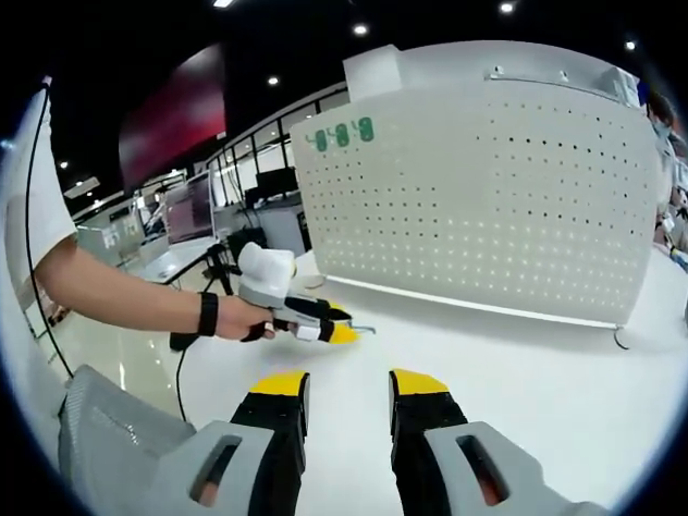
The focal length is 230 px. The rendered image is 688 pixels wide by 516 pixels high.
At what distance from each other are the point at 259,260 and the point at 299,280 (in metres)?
0.33

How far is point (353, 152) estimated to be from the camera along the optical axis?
384 mm

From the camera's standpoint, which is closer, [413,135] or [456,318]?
[413,135]

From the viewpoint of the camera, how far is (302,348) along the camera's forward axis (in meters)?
0.34

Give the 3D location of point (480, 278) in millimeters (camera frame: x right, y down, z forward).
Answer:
(226, 32, 332)

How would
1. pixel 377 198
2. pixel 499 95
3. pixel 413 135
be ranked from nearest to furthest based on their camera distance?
1. pixel 499 95
2. pixel 413 135
3. pixel 377 198

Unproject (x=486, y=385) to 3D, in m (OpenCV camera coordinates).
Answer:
(0.175, 0.157, 0.212)

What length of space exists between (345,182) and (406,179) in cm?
12.3

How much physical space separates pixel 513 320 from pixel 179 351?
2.077 ft

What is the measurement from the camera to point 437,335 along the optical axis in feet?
1.05

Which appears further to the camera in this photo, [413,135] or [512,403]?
[413,135]

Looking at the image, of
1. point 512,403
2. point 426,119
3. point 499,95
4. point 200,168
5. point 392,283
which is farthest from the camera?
point 200,168

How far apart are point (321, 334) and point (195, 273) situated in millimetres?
3580

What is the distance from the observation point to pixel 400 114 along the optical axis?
0.997 feet

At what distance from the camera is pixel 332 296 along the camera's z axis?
0.48 metres

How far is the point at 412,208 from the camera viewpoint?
36.3 centimetres

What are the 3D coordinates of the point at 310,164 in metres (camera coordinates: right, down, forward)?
(-0.070, -0.195, 0.450)

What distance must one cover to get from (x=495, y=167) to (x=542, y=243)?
133 mm

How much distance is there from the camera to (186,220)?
69.7 centimetres

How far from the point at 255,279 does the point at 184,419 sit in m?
0.25

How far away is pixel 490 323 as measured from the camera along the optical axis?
0.31 meters

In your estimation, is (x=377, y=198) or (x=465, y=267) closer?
(x=465, y=267)

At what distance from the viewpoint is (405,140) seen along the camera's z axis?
1.047ft
